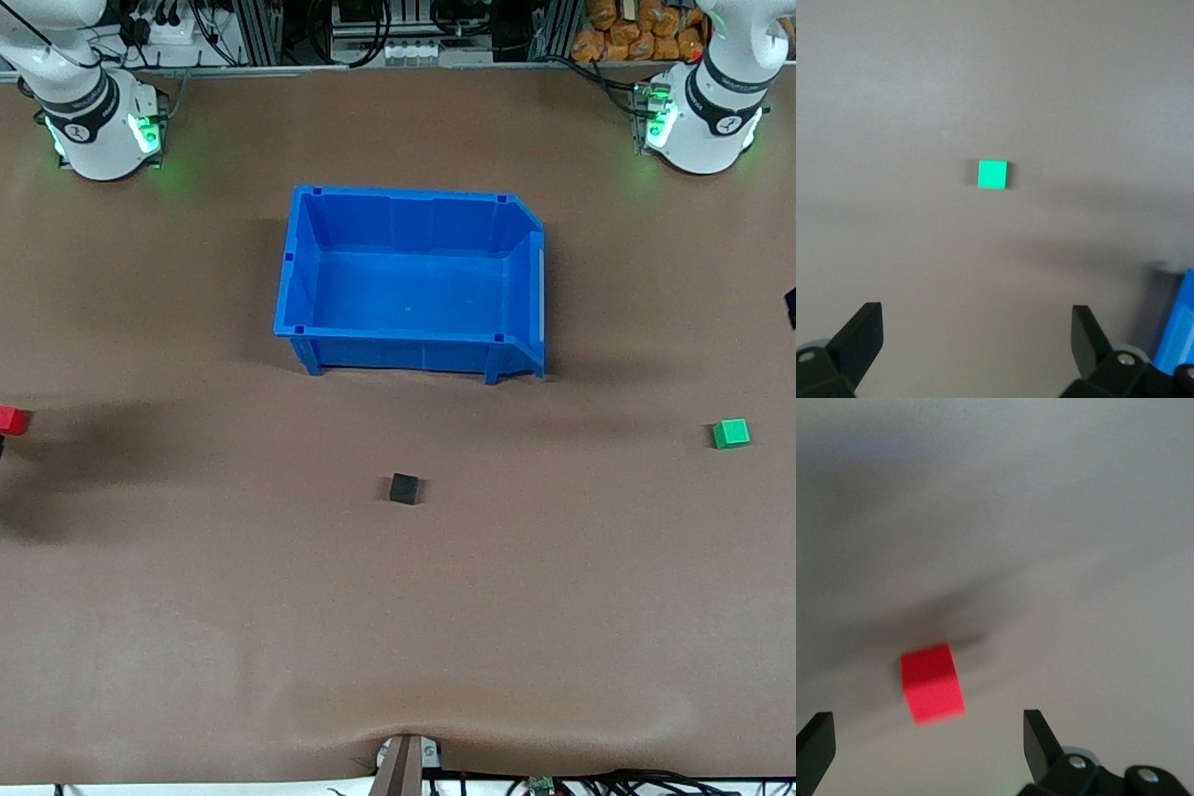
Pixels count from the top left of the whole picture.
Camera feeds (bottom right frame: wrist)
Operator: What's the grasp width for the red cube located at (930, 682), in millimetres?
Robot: 36 millimetres
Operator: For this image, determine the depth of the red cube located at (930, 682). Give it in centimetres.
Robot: Roughly 20.4 centimetres from the viewpoint.
